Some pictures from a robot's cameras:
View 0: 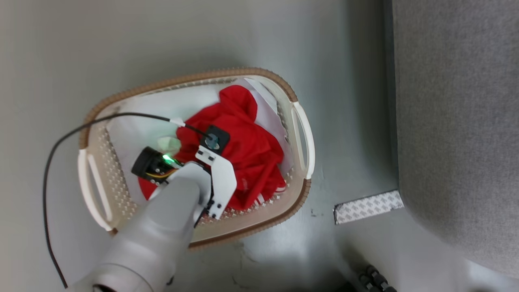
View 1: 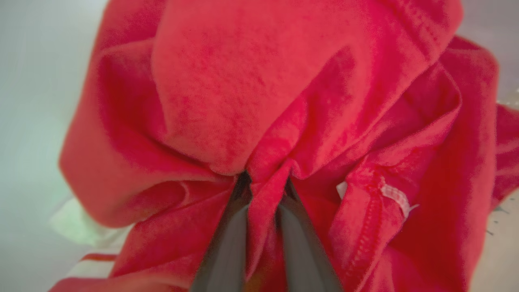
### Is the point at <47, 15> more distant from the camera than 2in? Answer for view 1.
Yes

